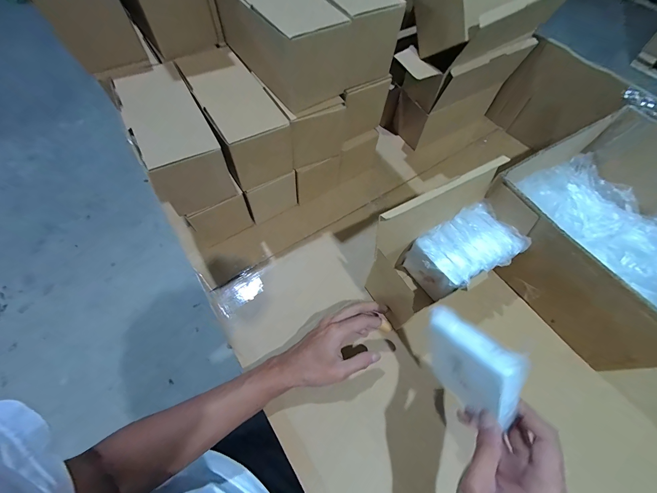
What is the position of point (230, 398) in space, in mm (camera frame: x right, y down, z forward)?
(-123, 191, 352)

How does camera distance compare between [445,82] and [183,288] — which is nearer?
[445,82]

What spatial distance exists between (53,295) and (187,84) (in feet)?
4.319

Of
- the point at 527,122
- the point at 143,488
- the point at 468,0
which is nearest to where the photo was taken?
the point at 143,488

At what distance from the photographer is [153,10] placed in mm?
427

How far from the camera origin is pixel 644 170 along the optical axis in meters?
0.514

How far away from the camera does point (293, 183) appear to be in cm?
50.5

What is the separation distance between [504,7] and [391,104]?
263 millimetres

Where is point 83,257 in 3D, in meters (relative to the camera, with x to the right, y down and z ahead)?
(-1.189, 0.054, 1.360)

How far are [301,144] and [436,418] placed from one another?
0.451 meters

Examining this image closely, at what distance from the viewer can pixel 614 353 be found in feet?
1.288

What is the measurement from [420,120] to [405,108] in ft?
0.165

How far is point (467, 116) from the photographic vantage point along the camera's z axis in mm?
652

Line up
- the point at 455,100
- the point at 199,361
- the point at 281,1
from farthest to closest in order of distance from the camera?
the point at 199,361
the point at 455,100
the point at 281,1

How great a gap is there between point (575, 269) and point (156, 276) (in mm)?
1512

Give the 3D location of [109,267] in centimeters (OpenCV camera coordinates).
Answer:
(-104.2, 9.9, 133.7)

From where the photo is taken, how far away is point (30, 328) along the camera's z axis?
3.752ft

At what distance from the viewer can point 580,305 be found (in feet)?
1.316

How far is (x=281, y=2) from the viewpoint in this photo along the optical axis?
0.471m

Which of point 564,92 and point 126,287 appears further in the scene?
point 126,287

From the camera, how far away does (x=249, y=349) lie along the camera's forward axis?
1.411ft

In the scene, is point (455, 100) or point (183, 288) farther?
point (183, 288)

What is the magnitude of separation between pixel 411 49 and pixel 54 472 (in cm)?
72.4
